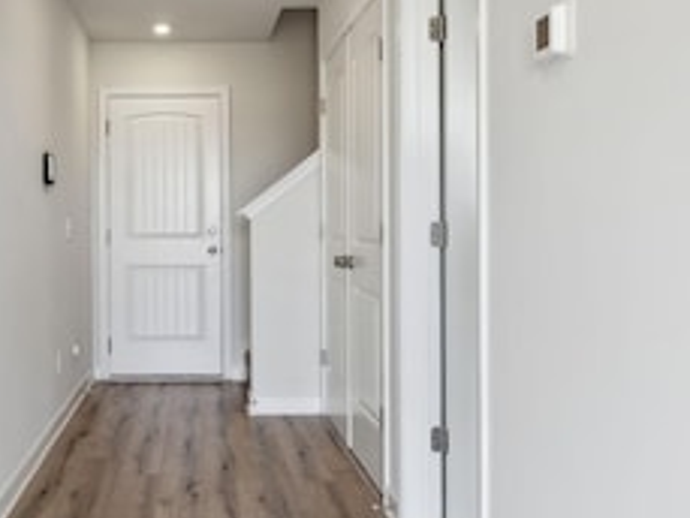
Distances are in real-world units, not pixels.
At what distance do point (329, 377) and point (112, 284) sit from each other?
1839 millimetres

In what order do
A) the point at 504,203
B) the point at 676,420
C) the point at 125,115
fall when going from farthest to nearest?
the point at 125,115, the point at 504,203, the point at 676,420

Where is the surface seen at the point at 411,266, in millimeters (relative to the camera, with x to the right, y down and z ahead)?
(204, 20, 3341)

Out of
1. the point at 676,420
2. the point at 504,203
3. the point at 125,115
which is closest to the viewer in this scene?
the point at 676,420

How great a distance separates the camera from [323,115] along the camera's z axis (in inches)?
207

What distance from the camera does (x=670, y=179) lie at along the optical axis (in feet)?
5.22

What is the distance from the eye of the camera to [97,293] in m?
6.28

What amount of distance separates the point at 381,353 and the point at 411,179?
86 centimetres

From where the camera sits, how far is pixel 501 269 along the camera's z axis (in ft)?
7.71

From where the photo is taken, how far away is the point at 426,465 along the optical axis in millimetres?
3409

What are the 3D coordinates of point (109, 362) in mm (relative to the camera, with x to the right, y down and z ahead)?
(-1616, 704, 6380)

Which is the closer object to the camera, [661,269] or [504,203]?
[661,269]

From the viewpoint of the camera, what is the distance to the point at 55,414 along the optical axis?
4649 mm

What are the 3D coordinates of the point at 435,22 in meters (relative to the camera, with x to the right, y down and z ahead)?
(0.29, -0.80, 3.30)

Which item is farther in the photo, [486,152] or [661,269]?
[486,152]

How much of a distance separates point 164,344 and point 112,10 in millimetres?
2292

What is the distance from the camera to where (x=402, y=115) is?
334 cm

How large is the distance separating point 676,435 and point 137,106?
5.34 m

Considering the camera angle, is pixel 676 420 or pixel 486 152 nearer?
pixel 676 420

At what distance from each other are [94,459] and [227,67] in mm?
3130

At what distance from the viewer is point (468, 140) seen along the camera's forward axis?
3.30 m

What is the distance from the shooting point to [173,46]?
6.39m

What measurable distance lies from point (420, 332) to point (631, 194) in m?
1.70
